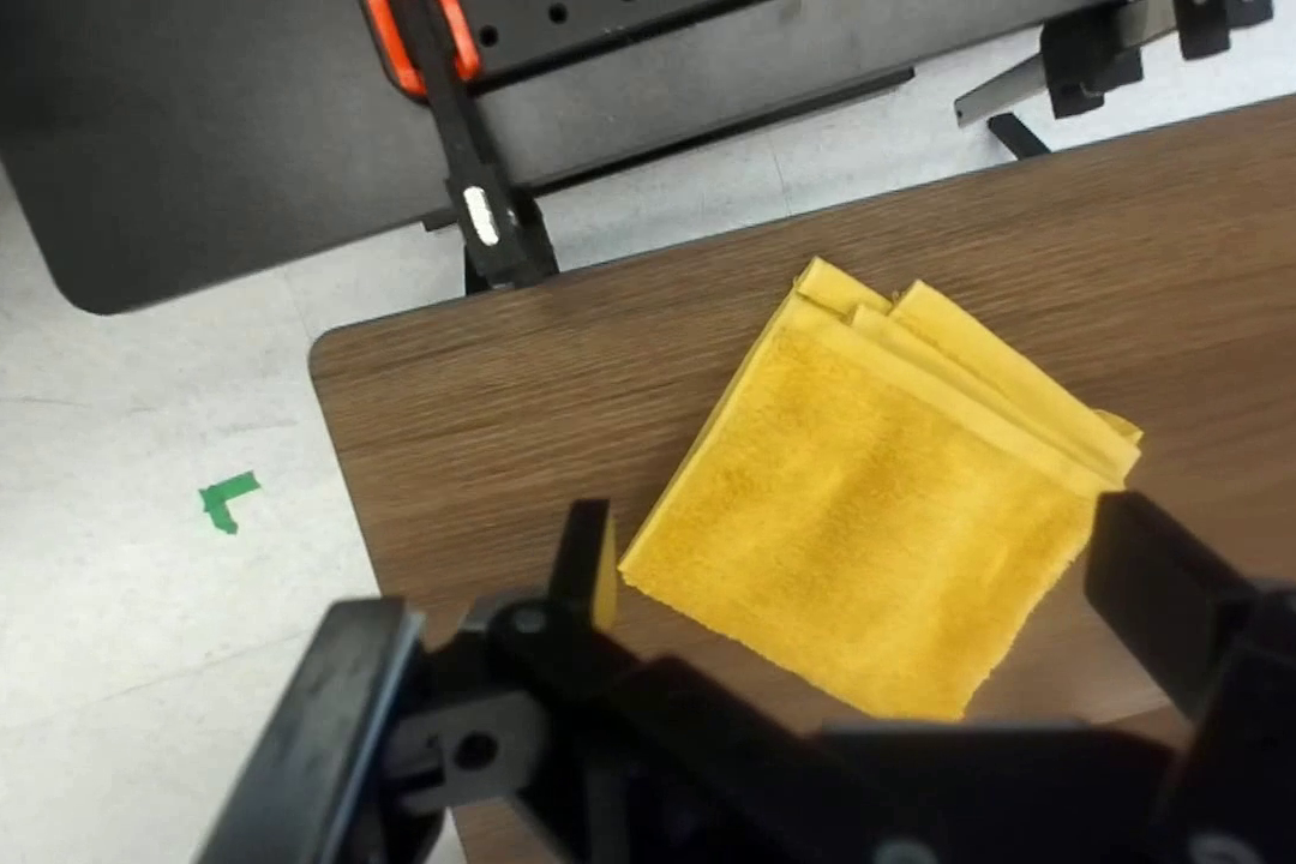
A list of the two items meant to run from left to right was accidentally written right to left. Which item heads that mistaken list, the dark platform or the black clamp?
the black clamp
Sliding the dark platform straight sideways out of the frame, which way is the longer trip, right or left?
right
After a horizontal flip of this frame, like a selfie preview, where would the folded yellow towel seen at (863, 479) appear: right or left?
left
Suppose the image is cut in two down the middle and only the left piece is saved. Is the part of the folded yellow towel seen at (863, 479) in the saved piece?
no
